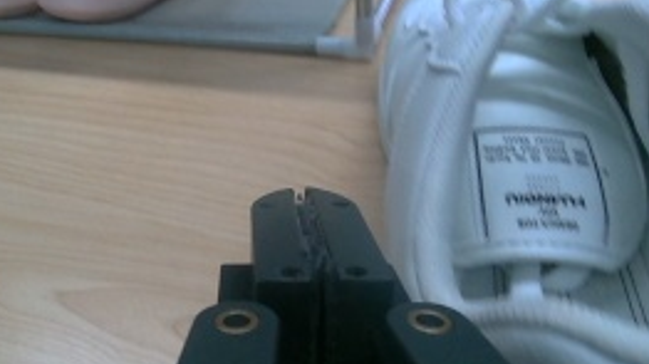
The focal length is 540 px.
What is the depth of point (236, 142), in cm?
29.1
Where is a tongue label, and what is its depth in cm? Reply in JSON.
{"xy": [541, 196], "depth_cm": 15.8}
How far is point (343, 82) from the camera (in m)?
0.313
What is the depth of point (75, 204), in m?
0.275
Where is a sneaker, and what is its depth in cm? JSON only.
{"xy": [580, 221], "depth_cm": 15.4}
